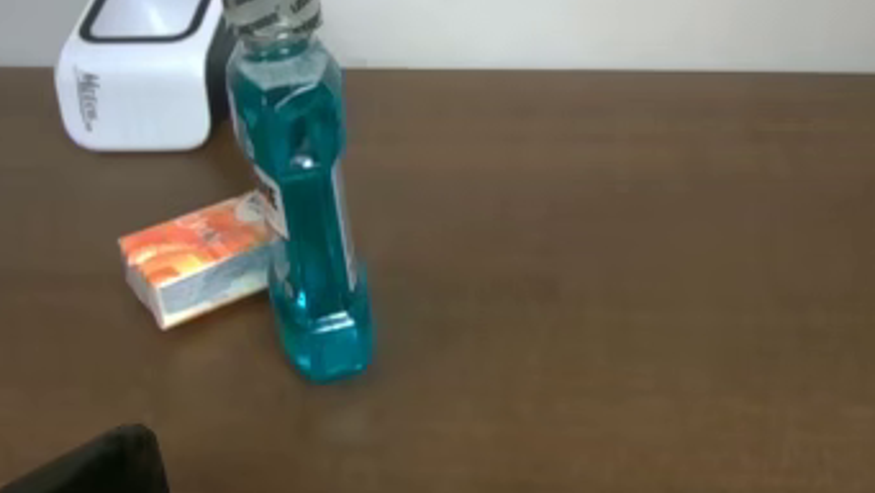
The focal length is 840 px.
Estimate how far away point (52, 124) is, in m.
0.548
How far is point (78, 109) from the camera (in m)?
0.497
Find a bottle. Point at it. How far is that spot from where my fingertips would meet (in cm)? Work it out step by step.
Where the fingertips would meet: pixel (563, 473), depth ≈ 9.5 cm
Bottle: pixel (283, 75), depth ≈ 27.9 cm
Forward = object depth - fingertip depth = 27.9 - 9.5 = 18.4 cm
Right of the fingertips ≈ -9.4 cm
Down from the fingertips ≈ -6.5 cm
Distance = √(forward² + right² + down²) = √(18.4² + (-9.4)² + (-6.5)²) = 21.7 cm
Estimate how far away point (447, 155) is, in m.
0.511
